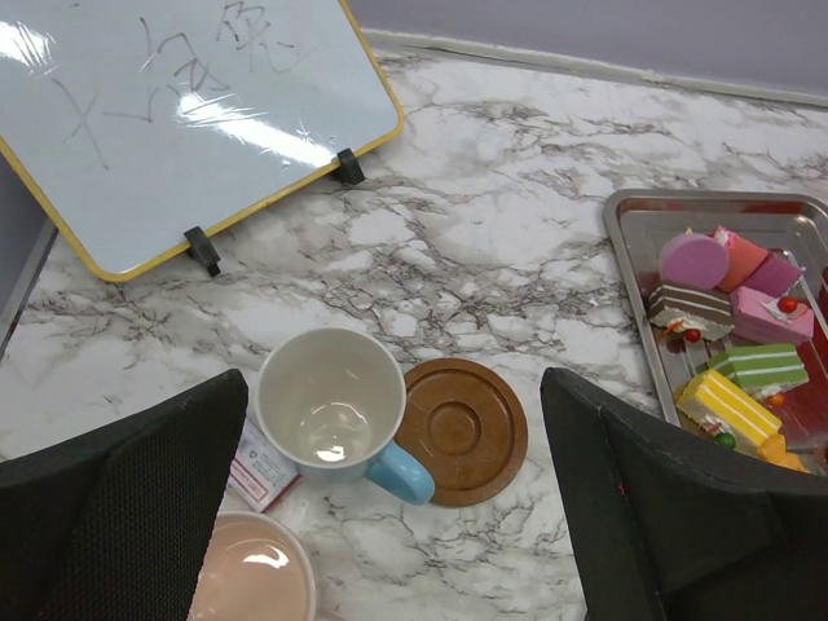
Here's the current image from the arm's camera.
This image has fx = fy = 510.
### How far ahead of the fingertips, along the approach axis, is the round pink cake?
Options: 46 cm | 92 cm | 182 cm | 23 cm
23 cm

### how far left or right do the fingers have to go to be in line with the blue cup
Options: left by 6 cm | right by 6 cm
left by 6 cm

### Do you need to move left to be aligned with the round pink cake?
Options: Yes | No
No

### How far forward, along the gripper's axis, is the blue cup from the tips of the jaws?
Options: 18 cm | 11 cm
11 cm

